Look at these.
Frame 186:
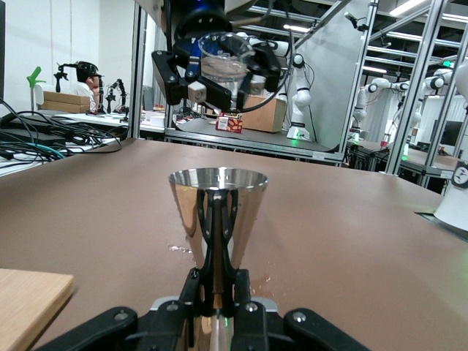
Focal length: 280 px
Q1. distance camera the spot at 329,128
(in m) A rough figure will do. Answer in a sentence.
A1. In camera coordinates, the spot at 329,128 has a depth of 2.18 m.

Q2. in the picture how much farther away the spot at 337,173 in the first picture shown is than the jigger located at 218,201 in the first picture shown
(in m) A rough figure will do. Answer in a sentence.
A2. Along the depth axis, the spot at 337,173 in the first picture shown lies beyond the jigger located at 218,201 in the first picture shown by 1.02 m.

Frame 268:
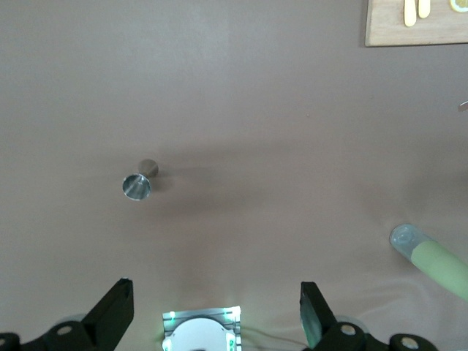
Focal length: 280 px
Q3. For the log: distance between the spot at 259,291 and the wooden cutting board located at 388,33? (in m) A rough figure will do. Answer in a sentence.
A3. The straight-line distance between the spot at 259,291 and the wooden cutting board located at 388,33 is 0.65 m.

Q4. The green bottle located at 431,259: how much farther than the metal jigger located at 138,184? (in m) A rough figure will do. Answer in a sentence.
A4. The green bottle located at 431,259 is more remote from the camera than the metal jigger located at 138,184 by 0.11 m.

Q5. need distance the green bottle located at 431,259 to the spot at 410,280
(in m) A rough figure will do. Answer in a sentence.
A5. The green bottle located at 431,259 and the spot at 410,280 sit about 0.22 m from each other.

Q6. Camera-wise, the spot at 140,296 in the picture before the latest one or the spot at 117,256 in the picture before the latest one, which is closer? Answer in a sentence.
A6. Between the spot at 140,296 in the picture before the latest one and the spot at 117,256 in the picture before the latest one, the one closer to the camera is the spot at 140,296 in the picture before the latest one.

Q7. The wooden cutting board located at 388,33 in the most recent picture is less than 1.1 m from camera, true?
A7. yes

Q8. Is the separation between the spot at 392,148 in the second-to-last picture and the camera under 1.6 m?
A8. yes

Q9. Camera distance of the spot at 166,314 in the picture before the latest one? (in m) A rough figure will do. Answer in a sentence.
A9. The z-distance from the camera to the spot at 166,314 in the picture before the latest one is 0.11 m.

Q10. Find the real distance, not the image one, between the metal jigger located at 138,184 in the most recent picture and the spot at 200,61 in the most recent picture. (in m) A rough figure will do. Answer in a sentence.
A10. Going straight from the metal jigger located at 138,184 in the most recent picture to the spot at 200,61 in the most recent picture covers 0.26 m.

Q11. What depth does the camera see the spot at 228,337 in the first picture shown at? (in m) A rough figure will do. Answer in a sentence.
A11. The camera sees the spot at 228,337 in the first picture shown at a depth of 0.13 m.

